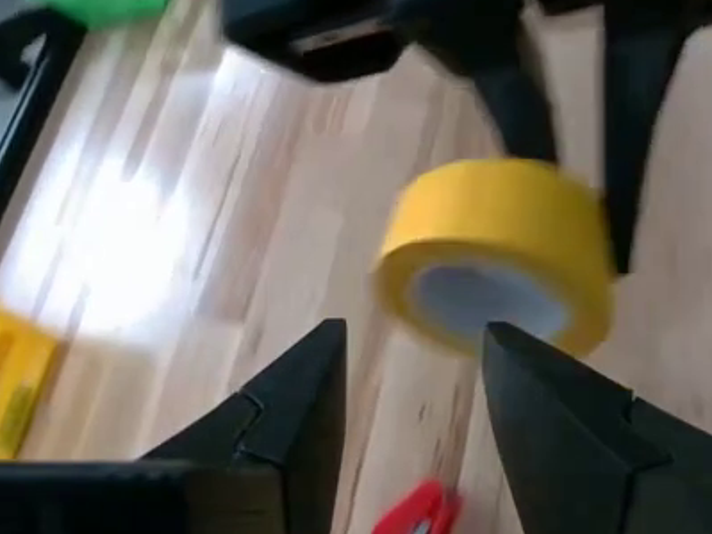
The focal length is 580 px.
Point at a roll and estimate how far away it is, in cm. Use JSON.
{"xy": [502, 261], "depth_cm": 12.9}
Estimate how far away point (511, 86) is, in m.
0.15
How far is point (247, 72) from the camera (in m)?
0.40
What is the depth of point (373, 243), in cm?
29.8
